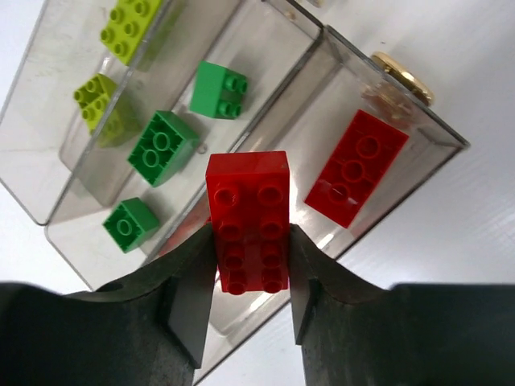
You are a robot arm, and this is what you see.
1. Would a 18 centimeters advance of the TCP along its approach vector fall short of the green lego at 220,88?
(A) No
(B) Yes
A
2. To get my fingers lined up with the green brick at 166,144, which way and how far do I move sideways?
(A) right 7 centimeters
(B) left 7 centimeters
B
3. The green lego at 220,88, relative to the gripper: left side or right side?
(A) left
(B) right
A
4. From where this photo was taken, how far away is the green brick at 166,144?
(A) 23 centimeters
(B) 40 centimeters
A
